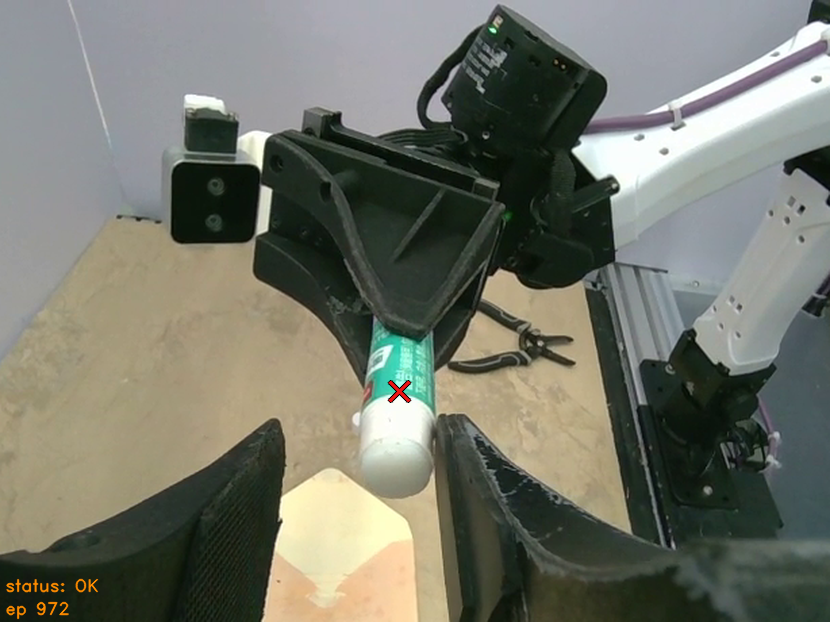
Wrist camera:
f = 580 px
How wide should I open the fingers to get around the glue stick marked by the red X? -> around 18 mm
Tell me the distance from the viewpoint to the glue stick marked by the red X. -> around 147 mm
